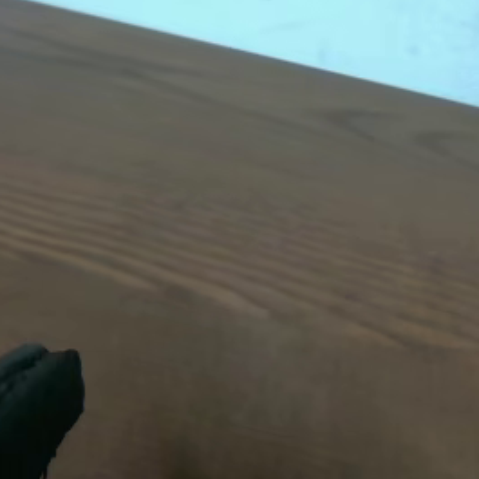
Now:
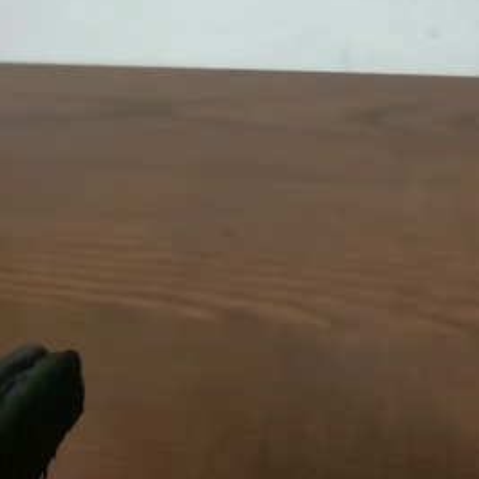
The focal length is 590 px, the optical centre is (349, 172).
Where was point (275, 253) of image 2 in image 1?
[224, 236]
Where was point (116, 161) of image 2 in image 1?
[72, 112]
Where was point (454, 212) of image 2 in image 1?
[406, 226]
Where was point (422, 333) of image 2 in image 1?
[358, 339]
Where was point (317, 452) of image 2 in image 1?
[238, 442]
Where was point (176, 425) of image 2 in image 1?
[96, 393]
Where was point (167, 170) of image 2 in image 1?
[124, 131]
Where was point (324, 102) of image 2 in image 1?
[294, 94]
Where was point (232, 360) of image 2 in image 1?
[164, 336]
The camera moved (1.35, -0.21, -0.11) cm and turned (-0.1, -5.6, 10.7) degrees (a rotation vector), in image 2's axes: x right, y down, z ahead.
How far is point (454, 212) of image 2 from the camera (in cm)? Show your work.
Same point in image 1: (406, 226)
Lens distortion: small
Without the rotation = (406, 226) rotated by (0.1, 5.6, -10.7) degrees = (474, 209)
Parallax in x = 474 - 454 = 20 px
Pixels from centre = 474 - 349 = 125 px
Depth = (focal length * move right - pixels from centre * move ahead) / parallax = (590 * 1.35 - 125 * (-0.11)) / 20 = (796.5 - (-13.75)) / 20 = 810.25 / 20 = 40.5 cm
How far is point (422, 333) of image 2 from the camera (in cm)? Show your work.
Same point in image 1: (358, 339)
Lens distortion: small
Without the rotation = (358, 339) rotated by (0.1, 5.6, -10.7) degrees = (447, 329)
Parallax in x = 447 - 422 = 25 px
Pixels from centre = 447 - 349 = 98 px
Depth = (focal length * move right - pixels from centre * move ahead) / parallax = (590 * 1.35 - 98 * (-0.11)) / 25 = (796.5 - (-10.78)) / 25 = 807.28 / 25 = 32.3 cm
